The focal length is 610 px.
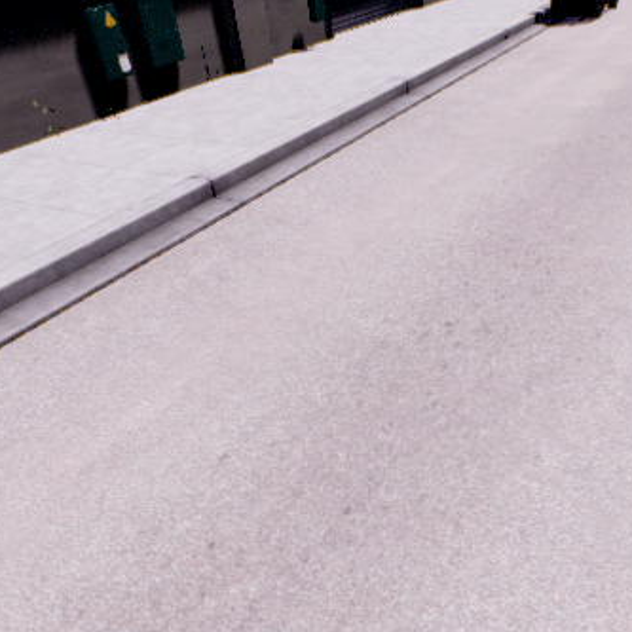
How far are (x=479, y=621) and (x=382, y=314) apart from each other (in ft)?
9.08

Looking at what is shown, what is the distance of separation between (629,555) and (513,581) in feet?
1.96

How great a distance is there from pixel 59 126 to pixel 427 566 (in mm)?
9539

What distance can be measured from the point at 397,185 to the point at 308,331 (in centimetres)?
320

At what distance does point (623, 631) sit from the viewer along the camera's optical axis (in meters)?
2.41

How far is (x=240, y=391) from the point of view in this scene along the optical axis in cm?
433

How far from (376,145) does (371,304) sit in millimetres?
4403

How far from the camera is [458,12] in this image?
57.0 ft

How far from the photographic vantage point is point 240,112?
33.4 feet

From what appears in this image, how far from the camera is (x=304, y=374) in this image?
4.39 meters

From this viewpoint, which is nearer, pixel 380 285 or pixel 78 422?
pixel 78 422

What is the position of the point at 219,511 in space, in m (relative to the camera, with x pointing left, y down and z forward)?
(0.53, 1.11, 3.40)

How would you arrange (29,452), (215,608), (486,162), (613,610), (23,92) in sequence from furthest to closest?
(23,92), (486,162), (29,452), (215,608), (613,610)

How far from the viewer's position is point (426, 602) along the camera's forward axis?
2700mm

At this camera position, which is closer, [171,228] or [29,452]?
[29,452]

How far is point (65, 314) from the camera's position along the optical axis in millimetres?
5689

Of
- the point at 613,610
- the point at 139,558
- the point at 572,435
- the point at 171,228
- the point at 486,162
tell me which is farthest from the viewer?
the point at 486,162

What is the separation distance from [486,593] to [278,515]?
1204 mm

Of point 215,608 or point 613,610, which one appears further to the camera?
point 215,608

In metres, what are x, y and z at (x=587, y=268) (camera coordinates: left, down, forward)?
(-2.38, -0.41, 5.13)

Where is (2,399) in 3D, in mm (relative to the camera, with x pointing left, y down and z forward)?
(2253, 635, 4672)

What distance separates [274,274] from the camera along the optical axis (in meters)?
5.82

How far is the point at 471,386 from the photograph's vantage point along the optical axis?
401cm
